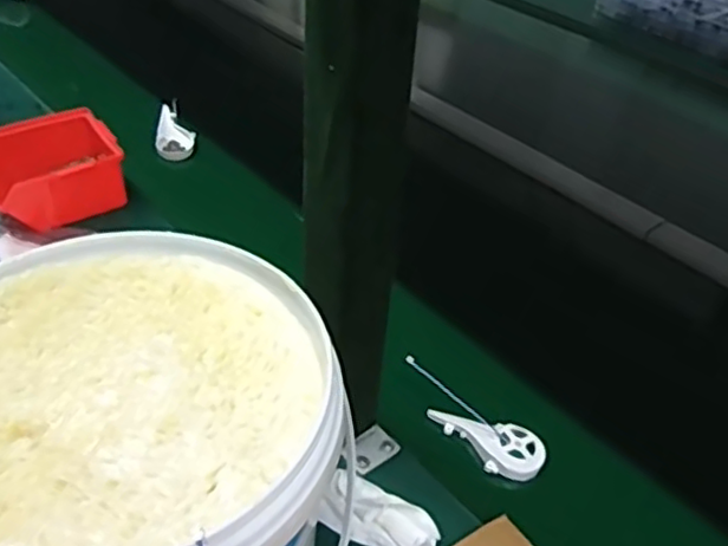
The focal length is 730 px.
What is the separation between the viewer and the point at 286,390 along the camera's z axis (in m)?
0.39

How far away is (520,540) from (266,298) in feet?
0.80

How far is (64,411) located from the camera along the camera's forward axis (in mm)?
356

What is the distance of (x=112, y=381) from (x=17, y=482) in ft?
0.22

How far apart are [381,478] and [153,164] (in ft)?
1.82

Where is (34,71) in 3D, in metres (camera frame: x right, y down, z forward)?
(-0.527, -0.323, 1.166)

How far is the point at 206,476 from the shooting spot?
0.34 metres

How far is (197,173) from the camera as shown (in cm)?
91.6

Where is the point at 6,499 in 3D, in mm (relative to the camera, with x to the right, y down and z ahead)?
(-164, 104, 329)

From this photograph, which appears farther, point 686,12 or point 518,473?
point 686,12

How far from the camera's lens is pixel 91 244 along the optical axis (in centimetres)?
44.9

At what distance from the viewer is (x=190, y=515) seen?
0.33m

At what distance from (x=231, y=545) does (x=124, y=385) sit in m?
0.11

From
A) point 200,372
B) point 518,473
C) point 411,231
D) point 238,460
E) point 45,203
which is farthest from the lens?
point 411,231

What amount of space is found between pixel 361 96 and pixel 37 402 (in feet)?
0.76

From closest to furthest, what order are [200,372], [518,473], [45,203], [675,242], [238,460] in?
1. [238,460]
2. [200,372]
3. [518,473]
4. [45,203]
5. [675,242]

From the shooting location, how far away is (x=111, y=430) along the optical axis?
1.144 feet

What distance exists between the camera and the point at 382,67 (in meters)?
0.38

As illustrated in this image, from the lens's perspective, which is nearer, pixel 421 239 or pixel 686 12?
pixel 421 239

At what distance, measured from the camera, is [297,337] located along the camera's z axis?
0.41 metres

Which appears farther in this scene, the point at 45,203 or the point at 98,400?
the point at 45,203

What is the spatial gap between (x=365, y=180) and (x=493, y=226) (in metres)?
0.73

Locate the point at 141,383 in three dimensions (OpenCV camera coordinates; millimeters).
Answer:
(-115, 57, 374)
